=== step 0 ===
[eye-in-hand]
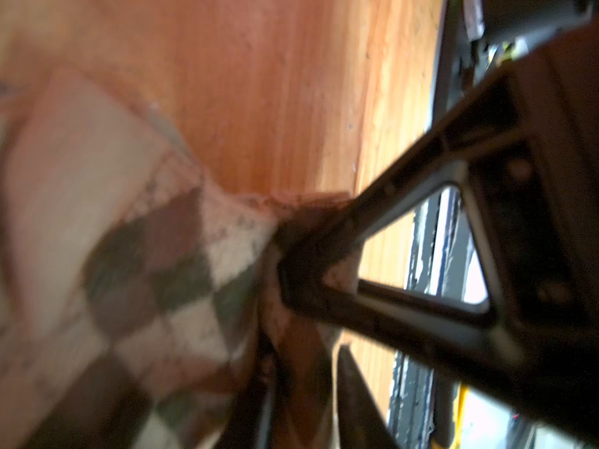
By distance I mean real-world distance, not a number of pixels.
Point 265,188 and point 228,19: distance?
Measured in 3D, the distance from point 265,188 to point 228,19 is 54 millimetres.
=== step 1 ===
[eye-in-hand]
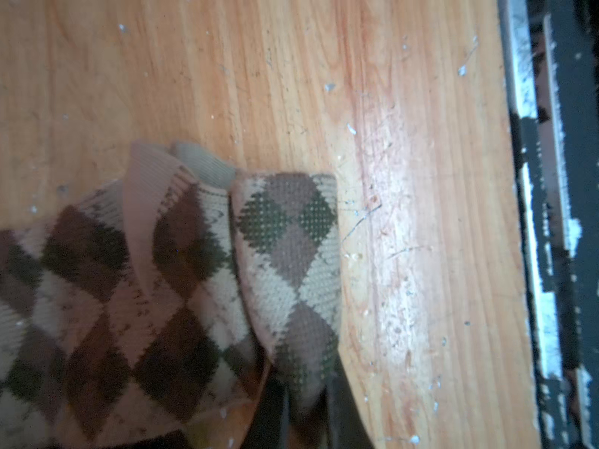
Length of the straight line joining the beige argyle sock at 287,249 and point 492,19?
The distance from the beige argyle sock at 287,249 to point 492,19 is 131 millimetres.
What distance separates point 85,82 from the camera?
In this image, the depth of point 85,82 is roughly 101 millimetres.
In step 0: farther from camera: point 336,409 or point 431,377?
Of point 336,409 and point 431,377, the more remote from the camera is point 431,377.
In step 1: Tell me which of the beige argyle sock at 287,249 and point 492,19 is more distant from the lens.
Comparing point 492,19 and the beige argyle sock at 287,249, the more distant object is point 492,19.
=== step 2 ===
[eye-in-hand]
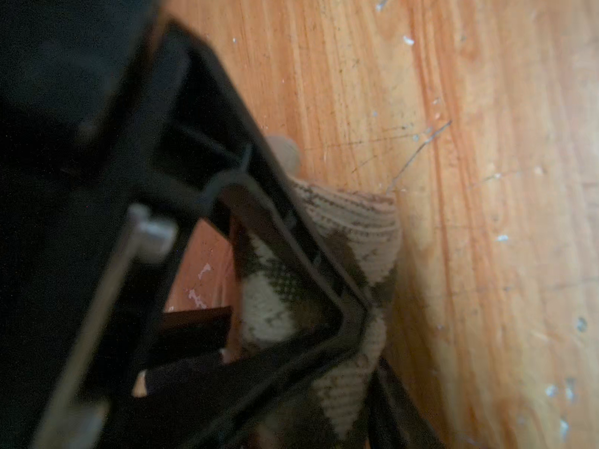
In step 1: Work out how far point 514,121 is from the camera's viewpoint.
Point 514,121 lies at roughly 113 millimetres from the camera.
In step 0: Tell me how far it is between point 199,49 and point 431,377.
A straight line from point 199,49 to point 431,377 would be 273 millimetres long.
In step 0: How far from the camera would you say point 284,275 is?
The image puts point 284,275 at a depth of 88 millimetres.
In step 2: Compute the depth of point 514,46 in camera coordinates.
Point 514,46 lies at roughly 72 millimetres from the camera.
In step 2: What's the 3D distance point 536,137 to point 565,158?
Taking depth into account, point 536,137 and point 565,158 are 8 millimetres apart.
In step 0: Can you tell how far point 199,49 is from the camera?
Point 199,49 has a depth from the camera of 77 millimetres.
